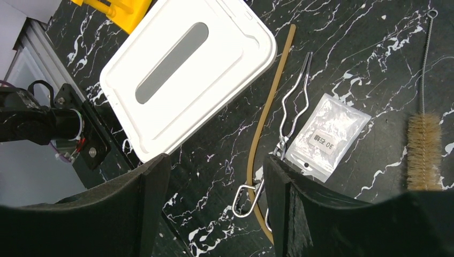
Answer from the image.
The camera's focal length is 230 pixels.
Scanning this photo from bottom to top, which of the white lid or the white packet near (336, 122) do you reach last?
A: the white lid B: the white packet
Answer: A
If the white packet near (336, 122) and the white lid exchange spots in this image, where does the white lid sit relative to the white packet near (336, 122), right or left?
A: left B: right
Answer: B
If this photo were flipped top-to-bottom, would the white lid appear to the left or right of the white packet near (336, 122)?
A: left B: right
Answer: A
